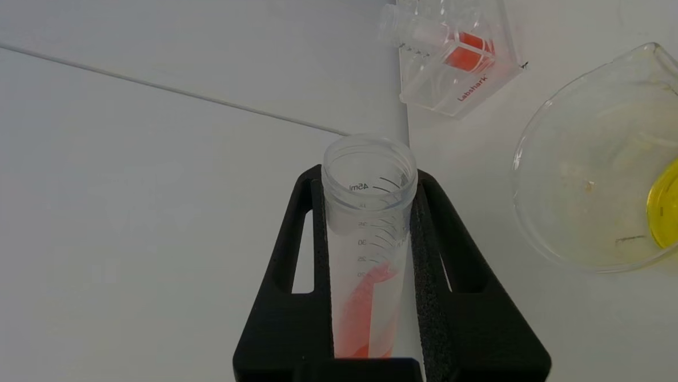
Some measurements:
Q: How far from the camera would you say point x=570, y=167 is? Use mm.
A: approximately 184 millimetres
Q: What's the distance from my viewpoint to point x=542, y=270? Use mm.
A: approximately 282 millimetres
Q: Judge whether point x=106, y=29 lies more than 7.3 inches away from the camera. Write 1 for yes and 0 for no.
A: 1
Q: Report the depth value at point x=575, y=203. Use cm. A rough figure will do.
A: approximately 19 centimetres
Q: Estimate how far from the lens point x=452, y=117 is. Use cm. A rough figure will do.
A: approximately 39 centimetres
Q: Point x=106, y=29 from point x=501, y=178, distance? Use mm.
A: approximately 420 millimetres
